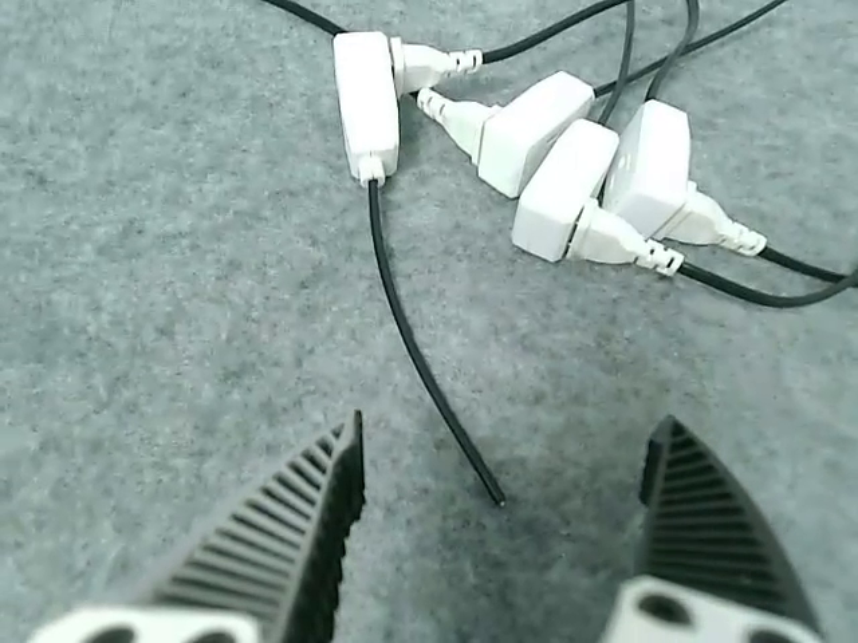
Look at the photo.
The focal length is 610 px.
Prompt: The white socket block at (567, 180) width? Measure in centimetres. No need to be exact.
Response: 2

